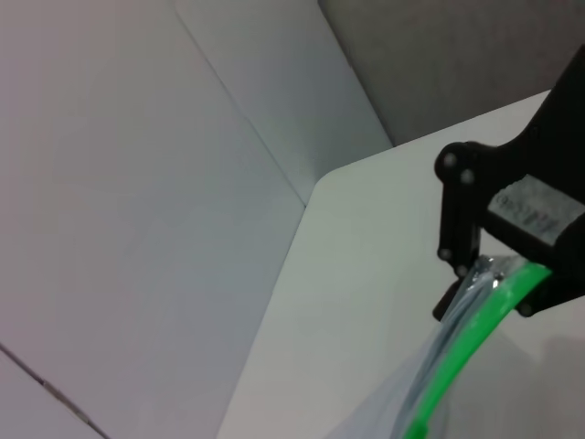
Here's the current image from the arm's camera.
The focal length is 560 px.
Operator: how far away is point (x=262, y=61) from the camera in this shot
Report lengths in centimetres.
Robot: 74.3 cm
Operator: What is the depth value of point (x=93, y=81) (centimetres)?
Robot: 48.4 cm
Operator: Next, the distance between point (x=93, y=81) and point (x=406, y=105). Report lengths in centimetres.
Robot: 68.1 cm
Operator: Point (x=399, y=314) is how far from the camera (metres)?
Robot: 0.473 m
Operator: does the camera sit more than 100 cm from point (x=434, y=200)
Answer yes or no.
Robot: no
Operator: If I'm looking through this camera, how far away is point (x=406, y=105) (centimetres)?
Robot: 103.6 cm
